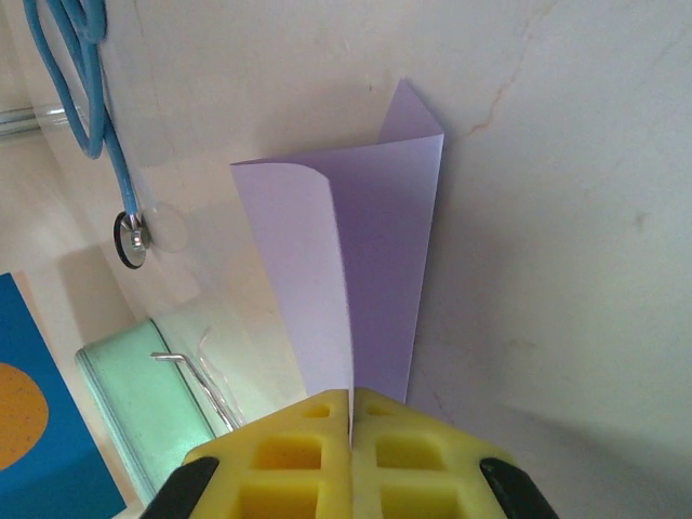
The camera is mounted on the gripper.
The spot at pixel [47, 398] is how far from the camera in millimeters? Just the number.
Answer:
643
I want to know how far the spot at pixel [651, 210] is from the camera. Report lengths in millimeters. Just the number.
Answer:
60
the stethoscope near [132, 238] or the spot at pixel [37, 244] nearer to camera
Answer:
stethoscope near [132, 238]
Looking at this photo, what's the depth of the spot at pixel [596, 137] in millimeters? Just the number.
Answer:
62
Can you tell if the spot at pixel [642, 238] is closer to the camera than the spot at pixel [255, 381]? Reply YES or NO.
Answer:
YES.
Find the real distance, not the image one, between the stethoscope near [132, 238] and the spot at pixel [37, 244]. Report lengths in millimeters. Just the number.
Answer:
495
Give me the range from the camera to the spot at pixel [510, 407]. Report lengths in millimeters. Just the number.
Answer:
98
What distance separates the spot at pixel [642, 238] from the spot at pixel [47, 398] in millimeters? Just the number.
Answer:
795
